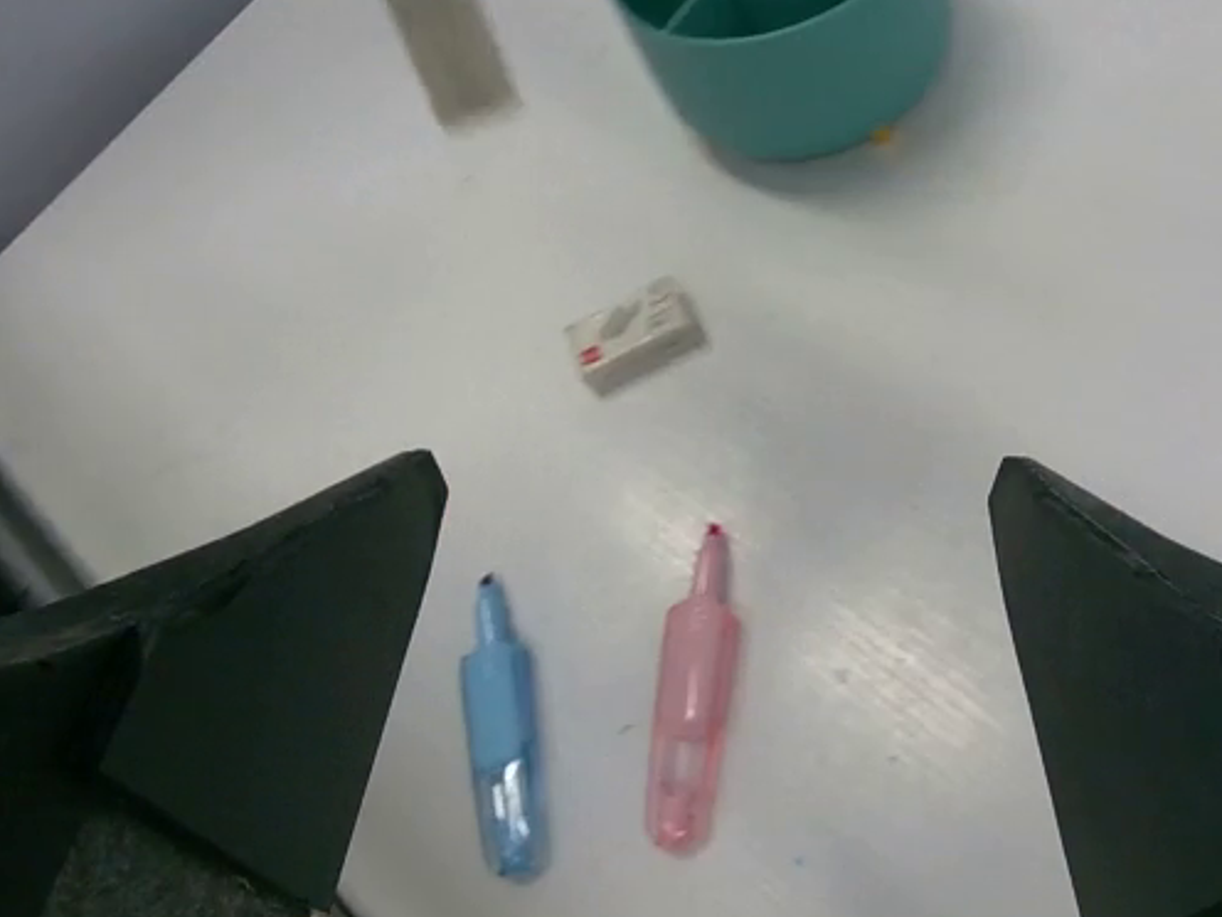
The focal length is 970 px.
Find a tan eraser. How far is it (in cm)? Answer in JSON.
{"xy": [447, 18], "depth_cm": 22.3}
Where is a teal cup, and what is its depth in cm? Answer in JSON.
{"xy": [792, 43], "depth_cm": 37.9}
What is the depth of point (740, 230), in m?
0.45
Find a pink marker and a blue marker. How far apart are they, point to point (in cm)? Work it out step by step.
Pink marker: at (691, 721), depth ≈ 34.3 cm
Blue marker: at (501, 740), depth ≈ 35.8 cm
Offset in the image plane ≈ 7.3 cm
Depth offset = 35.8 - 34.3 = 1.5 cm
Total distance = √(offset in the image plane² + depth offset²) = √(7.3² + 1.5²) = 7.5 cm
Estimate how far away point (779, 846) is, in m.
0.33
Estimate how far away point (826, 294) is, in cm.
42.4
